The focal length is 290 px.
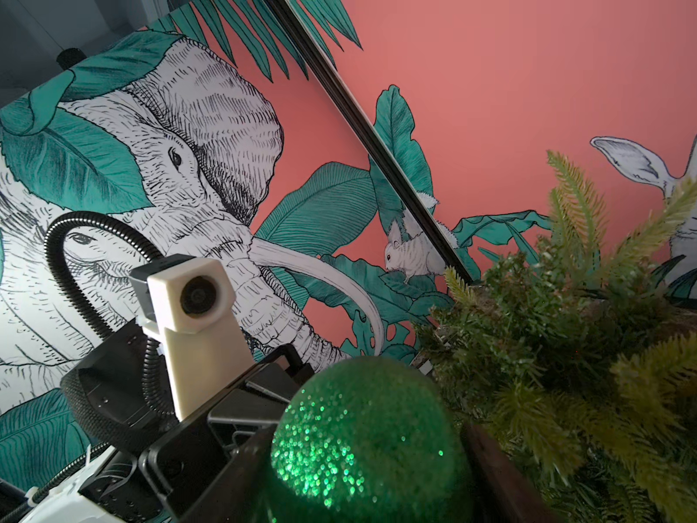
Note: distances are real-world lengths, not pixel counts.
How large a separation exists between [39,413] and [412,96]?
36.13 inches

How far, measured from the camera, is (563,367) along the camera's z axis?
172mm

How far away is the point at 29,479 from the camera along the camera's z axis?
56.8cm

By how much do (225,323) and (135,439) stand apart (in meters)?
0.094

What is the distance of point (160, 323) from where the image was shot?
15.3 centimetres

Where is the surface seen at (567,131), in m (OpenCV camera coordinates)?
(0.336, -0.185, 0.433)

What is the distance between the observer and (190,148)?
2.113 feet

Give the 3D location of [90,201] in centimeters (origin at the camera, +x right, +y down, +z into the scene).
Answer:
(-48.4, -10.5, 58.5)

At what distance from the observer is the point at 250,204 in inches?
27.06

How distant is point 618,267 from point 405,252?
664 mm

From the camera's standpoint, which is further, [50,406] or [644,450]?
[50,406]

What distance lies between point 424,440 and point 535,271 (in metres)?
0.149

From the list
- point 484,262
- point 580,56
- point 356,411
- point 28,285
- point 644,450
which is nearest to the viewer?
point 356,411

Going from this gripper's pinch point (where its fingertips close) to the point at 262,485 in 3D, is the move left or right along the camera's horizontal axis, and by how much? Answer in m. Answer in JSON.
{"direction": "left", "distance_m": 0.027}

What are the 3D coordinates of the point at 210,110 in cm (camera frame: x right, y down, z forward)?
(-29.4, -30.1, 65.7)

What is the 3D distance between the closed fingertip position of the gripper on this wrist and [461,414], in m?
0.106

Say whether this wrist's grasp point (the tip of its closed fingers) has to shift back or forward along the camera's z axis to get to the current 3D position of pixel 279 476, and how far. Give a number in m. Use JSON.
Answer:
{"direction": "back", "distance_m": 0.025}

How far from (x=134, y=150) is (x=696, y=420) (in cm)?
82.7

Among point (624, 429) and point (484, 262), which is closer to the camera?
point (624, 429)

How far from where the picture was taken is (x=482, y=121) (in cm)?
53.0

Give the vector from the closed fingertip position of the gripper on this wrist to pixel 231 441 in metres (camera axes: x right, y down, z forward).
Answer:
(-0.064, 0.031, 0.055)

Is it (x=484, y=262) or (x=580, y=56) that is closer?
(x=580, y=56)

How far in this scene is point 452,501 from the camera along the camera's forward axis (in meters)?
0.063

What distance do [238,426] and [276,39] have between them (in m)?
0.802

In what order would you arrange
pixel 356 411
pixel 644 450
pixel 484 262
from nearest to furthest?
pixel 356 411 → pixel 644 450 → pixel 484 262

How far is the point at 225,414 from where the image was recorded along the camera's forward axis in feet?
0.490

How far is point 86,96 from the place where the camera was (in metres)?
0.581
